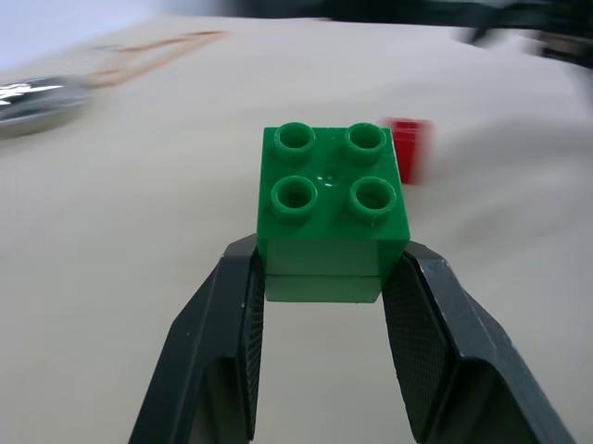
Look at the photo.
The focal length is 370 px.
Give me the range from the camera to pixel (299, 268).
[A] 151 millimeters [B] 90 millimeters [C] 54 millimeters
B
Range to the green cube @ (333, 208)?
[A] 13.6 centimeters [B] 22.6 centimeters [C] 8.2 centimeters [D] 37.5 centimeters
C
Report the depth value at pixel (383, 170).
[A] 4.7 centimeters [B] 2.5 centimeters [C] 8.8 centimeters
C
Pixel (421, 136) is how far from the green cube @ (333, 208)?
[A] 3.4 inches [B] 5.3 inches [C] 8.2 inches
C
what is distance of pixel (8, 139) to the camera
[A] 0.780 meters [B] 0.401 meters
B
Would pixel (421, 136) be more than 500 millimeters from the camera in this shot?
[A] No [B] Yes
A
